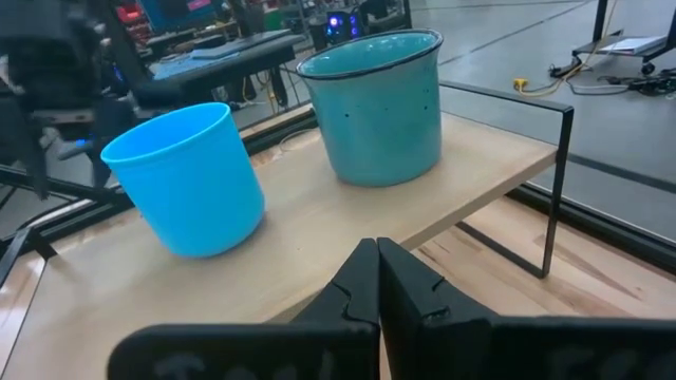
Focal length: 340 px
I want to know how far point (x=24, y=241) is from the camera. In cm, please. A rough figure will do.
Its depth is about 28 cm.
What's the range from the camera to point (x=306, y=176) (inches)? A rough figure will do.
Point (x=306, y=176) sits about 13 in away.
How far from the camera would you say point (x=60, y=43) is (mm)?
Around 271 mm.
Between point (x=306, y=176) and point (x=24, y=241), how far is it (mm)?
Close to 237 mm.
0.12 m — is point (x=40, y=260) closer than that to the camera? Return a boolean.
False
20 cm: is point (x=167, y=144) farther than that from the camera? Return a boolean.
True
